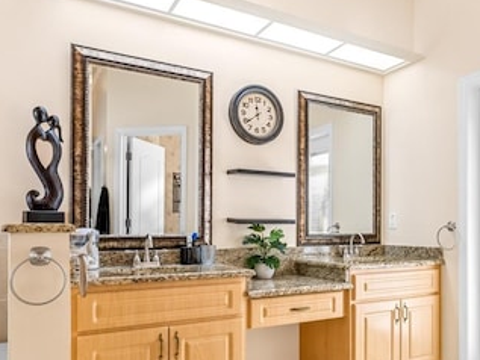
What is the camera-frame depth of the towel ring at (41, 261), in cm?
142.9
